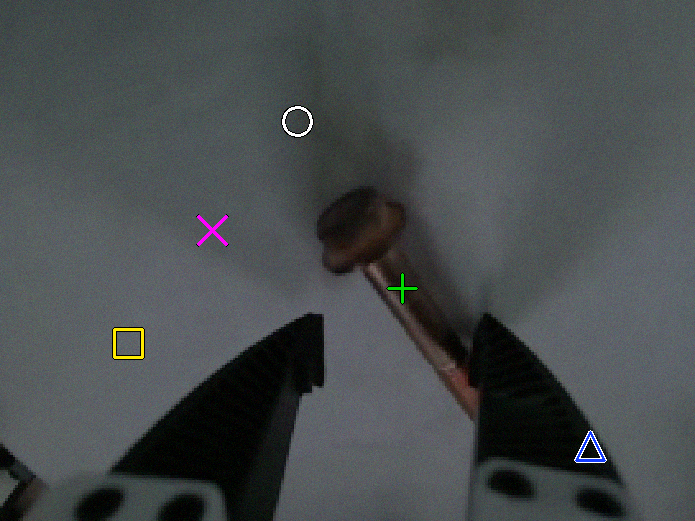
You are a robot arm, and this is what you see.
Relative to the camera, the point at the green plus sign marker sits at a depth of 12 centimetres.
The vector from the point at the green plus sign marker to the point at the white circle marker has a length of 5 centimetres.
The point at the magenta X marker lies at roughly 13 centimetres from the camera.
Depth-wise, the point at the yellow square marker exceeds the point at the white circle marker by 5 centimetres.
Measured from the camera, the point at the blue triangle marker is 8 centimetres away.
